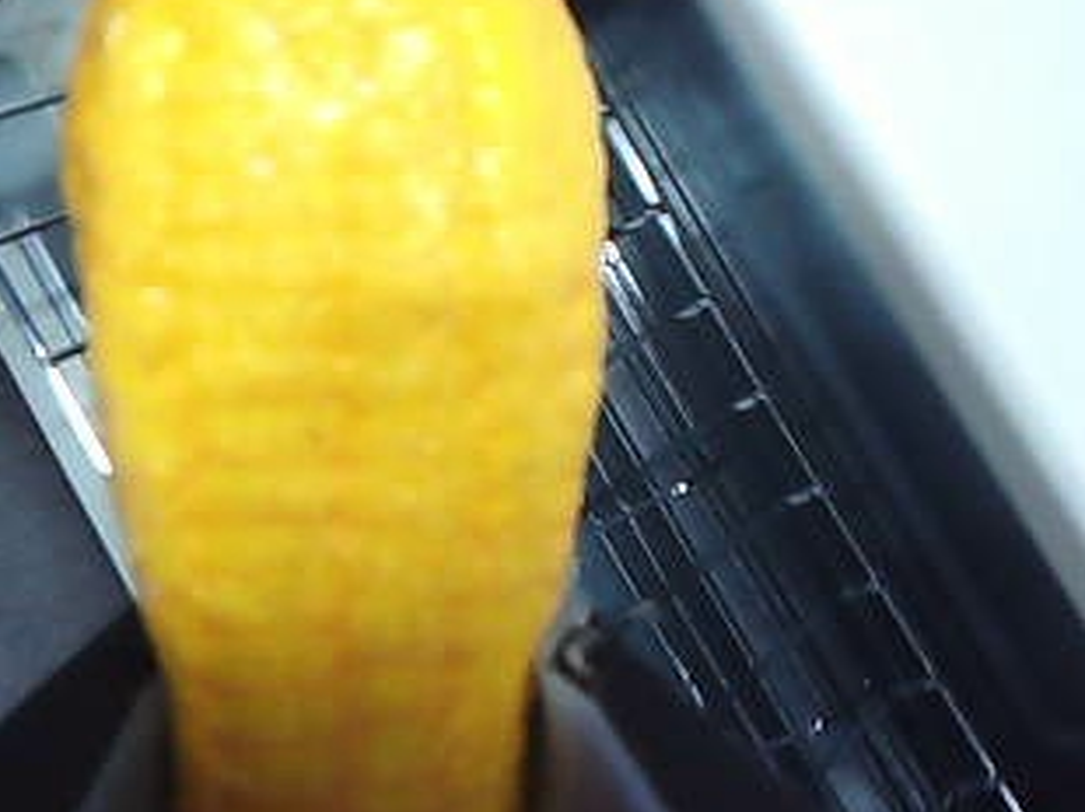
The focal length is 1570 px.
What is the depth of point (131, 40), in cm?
9.9
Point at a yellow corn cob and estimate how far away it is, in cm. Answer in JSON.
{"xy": [337, 159], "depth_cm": 9.6}
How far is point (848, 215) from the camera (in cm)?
20.7
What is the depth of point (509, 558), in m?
0.108
